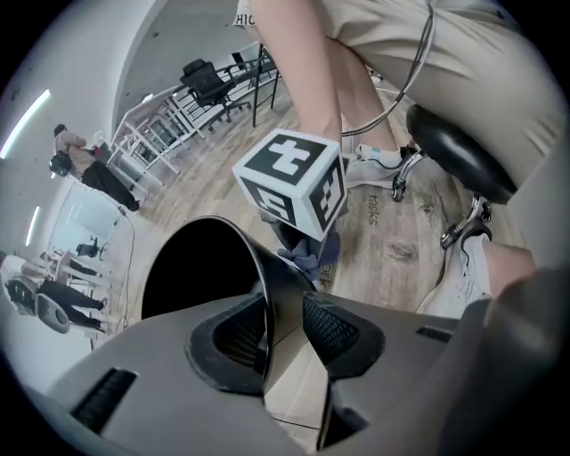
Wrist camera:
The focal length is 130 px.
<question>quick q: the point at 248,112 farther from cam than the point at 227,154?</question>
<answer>yes</answer>
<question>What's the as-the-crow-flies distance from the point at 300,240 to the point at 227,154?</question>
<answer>90.6 cm</answer>
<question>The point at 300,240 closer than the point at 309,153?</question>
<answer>no</answer>
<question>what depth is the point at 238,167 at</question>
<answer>10.1 cm</answer>
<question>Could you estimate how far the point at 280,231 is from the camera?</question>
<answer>21.8 cm</answer>
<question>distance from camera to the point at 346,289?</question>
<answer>27.8 cm</answer>
